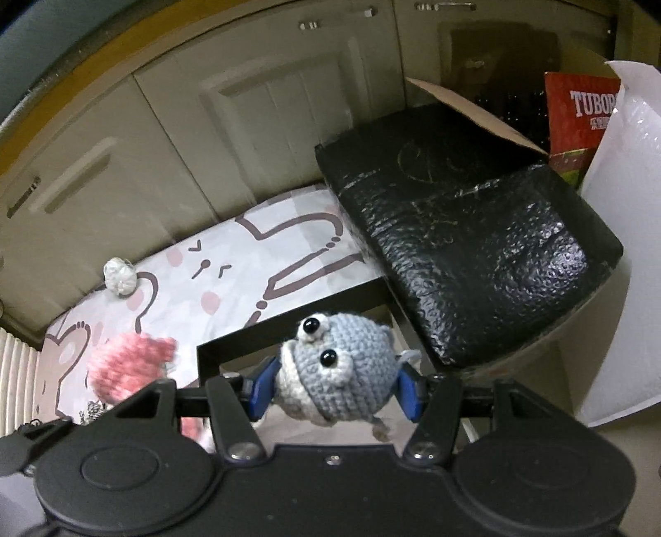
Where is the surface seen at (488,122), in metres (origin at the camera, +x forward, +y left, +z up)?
(0.285, -0.171, 0.198)

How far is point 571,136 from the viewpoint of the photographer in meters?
0.268

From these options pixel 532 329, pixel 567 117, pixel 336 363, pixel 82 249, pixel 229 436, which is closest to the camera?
pixel 229 436

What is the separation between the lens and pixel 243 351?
313mm

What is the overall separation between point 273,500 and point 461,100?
46.6 cm

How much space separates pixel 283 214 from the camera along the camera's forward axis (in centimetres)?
44.7

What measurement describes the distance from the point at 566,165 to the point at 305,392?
40.7cm

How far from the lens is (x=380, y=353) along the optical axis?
0.378ft

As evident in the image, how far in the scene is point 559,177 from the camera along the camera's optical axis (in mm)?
267

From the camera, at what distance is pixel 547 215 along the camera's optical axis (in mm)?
249

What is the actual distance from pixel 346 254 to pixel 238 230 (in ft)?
0.593

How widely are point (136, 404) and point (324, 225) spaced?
14.72 inches

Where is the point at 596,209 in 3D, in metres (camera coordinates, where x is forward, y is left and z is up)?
(0.298, -0.348, 0.115)

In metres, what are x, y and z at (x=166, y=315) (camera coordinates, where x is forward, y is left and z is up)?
(0.391, 0.242, -0.030)

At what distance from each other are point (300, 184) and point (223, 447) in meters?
0.463

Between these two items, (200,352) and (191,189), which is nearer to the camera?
(200,352)

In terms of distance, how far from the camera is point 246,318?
14.12 inches

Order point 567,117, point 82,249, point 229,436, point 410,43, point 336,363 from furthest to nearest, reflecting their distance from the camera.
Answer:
point 82,249, point 410,43, point 567,117, point 336,363, point 229,436

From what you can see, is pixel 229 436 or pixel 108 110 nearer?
pixel 229 436

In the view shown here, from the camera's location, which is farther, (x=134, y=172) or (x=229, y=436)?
(x=134, y=172)

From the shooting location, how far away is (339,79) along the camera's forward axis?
1.124 feet

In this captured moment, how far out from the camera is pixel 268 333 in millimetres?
306

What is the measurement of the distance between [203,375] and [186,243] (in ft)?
0.907
